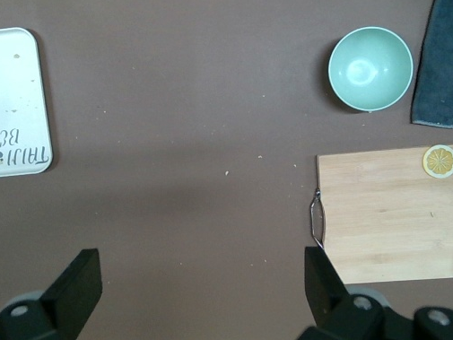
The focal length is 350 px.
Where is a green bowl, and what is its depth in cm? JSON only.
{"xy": [370, 66], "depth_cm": 59.0}
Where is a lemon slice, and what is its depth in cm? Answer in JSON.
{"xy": [440, 159], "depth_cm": 59.5}
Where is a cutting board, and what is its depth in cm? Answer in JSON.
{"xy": [392, 215], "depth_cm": 60.8}
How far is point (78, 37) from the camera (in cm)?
62.4
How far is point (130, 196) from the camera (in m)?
0.640
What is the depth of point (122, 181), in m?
0.639
